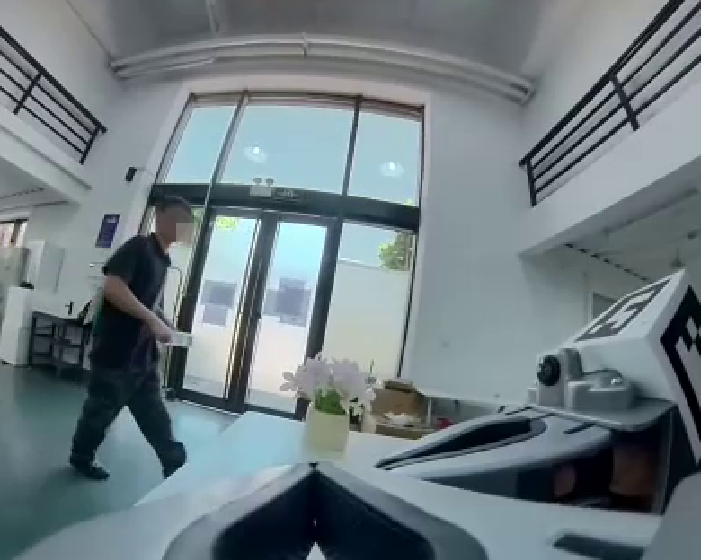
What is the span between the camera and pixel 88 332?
2.252 meters

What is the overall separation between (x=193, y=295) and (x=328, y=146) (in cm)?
257.5

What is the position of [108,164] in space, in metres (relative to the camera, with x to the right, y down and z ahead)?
(-3.335, -1.849, 2.958)

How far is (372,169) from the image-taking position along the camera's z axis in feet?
11.490

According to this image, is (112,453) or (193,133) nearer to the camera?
(112,453)

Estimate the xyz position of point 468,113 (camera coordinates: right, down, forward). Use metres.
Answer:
(1.683, -2.368, 3.606)

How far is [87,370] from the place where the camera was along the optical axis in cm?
223.2

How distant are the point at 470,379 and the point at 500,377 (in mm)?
374

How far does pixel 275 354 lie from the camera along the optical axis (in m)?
2.836

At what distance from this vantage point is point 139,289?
1.032 meters

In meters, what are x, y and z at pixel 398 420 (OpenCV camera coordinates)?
(0.405, 1.098, 1.972)

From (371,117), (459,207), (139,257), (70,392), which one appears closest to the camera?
(139,257)

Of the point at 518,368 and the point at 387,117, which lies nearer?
the point at 518,368

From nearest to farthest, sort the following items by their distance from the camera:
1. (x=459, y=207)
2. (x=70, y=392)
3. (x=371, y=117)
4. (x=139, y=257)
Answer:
(x=139, y=257), (x=70, y=392), (x=459, y=207), (x=371, y=117)

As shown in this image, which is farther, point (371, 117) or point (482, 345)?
point (371, 117)

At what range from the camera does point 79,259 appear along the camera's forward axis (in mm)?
2586

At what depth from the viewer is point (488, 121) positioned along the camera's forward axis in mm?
3603

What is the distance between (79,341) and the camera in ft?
7.388

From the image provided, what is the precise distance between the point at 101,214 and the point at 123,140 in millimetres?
1231

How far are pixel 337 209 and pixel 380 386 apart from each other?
2072 millimetres

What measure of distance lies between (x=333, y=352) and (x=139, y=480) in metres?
2.192

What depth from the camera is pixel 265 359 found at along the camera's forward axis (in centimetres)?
280.8

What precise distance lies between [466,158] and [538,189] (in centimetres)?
94.9
